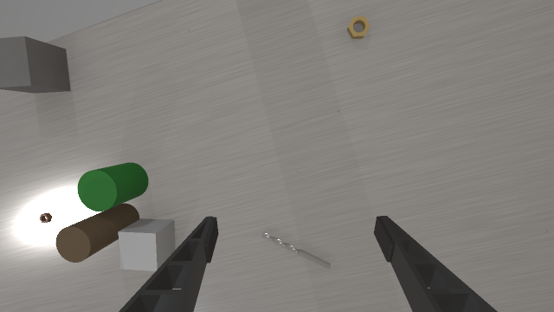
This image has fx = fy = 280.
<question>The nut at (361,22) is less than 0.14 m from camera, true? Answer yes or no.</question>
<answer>no</answer>
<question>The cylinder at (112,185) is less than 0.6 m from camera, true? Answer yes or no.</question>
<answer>yes</answer>
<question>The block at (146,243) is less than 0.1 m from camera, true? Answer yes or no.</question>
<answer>no</answer>
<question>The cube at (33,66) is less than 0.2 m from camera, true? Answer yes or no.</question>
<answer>no</answer>
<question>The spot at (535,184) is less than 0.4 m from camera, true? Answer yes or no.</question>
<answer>yes</answer>
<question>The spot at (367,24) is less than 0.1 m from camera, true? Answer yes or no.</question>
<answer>no</answer>
